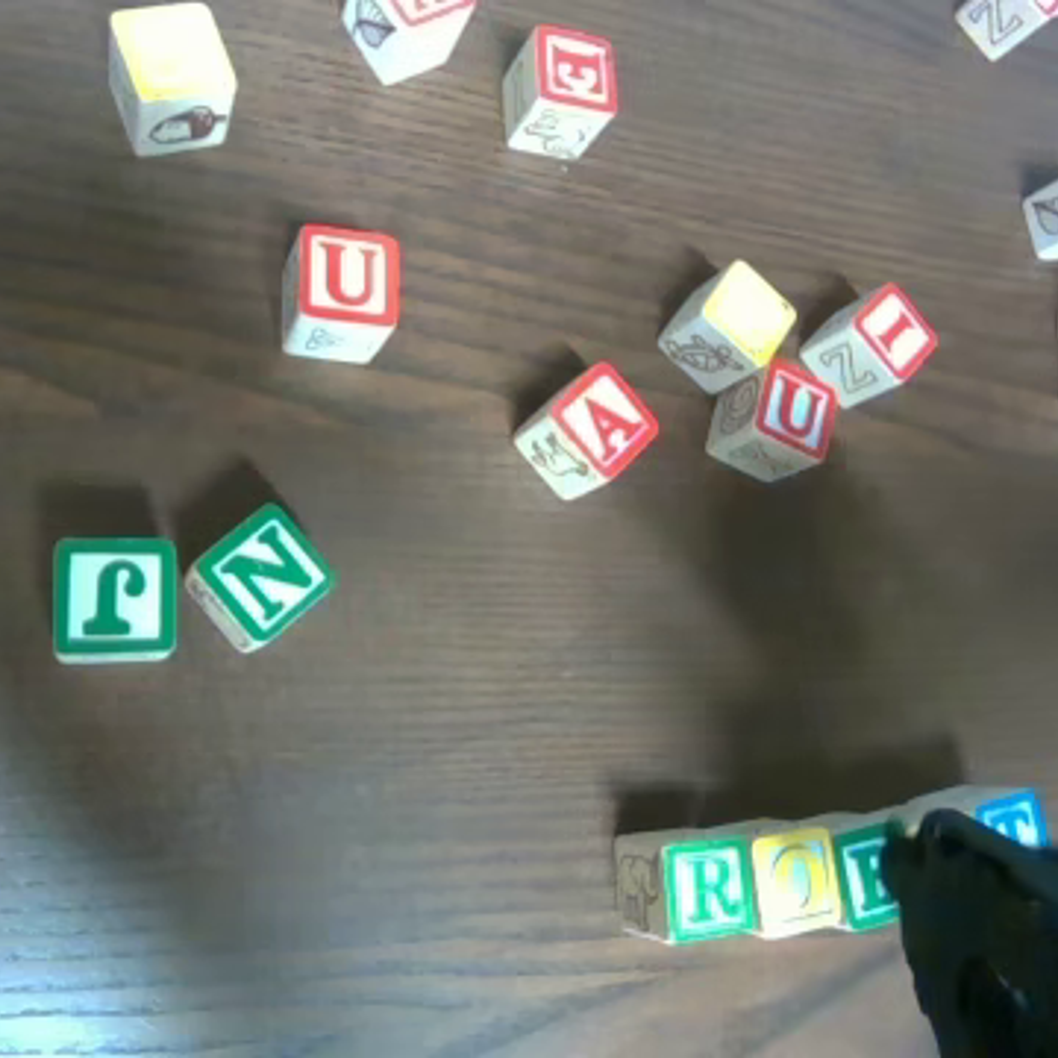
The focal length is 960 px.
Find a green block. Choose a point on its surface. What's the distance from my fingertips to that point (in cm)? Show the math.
Where the fingertips would meet: at (420, 868), depth ≈ 9.5 cm
Green block: at (113, 574), depth ≈ 24.9 cm
Forward = object depth - fingertip depth = 24.9 - 9.5 = 15.4 cm
Right of the fingertips ≈ -8.2 cm
Down from the fingertips ≈ -2.2 cm
Distance = √(forward² + right² + down²) = √(15.4² + (-8.2)² + (-2.2)²) = 17.6 cm
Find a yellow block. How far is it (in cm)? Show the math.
Location: (171, 48)
Opposite edges: (120, 59), (225, 47)
Size in pixels = √((225 - 120)² + (59 - 47)²) = 106 px
Real size ≈ 3.1 cm
Distance = focal length · real size / size in pixels = 960 · 3.1 / 106 = 28.1 cm
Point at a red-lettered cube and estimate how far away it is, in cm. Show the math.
Location: (342, 292)
Opposite edges: (332, 360), (350, 229)
Size in pixels = √((350 - 332)² + (360 - 229)²) = 132 px
Real size ≈ 4.0 cm
Distance = focal length · real size / size in pixels = 960 · 4.0 / 132 = 29.1 cm
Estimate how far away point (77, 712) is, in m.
0.27
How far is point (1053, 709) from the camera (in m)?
0.39
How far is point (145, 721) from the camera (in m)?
0.27
